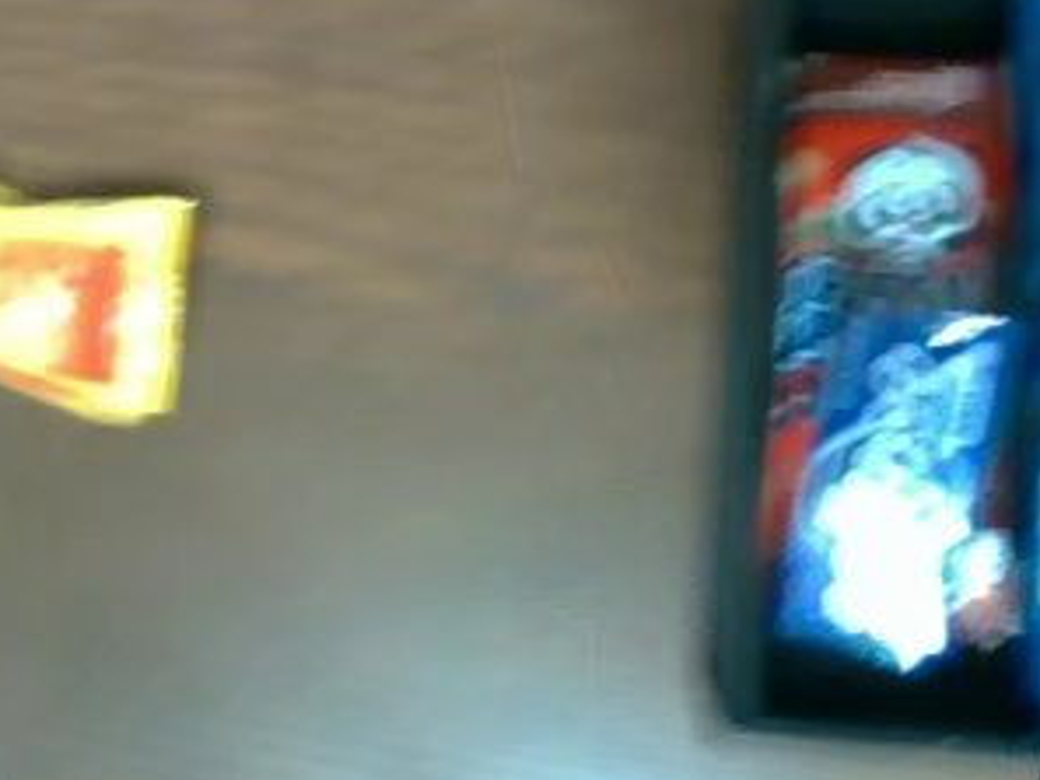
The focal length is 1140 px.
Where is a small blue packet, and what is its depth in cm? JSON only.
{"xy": [901, 561], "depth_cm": 25.4}
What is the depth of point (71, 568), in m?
0.345
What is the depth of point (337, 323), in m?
0.344
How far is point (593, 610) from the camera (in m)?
0.327
